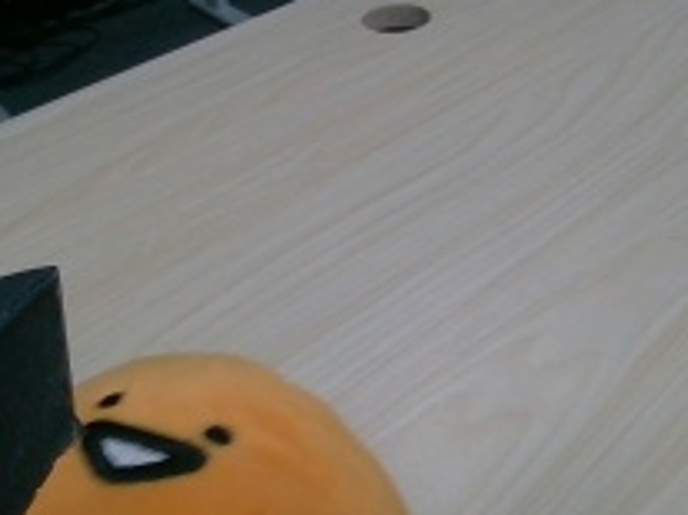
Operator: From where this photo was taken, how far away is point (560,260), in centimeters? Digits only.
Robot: 32.0
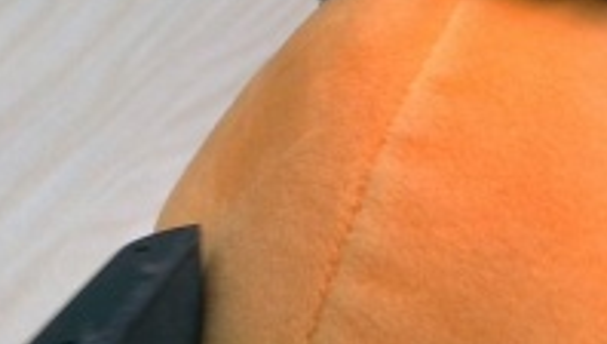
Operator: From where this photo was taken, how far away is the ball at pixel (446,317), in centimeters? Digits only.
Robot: 7.4
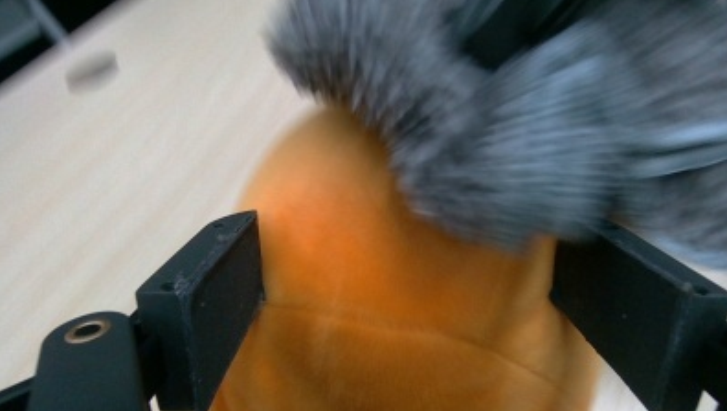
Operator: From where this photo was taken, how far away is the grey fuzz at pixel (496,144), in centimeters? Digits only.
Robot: 7.6
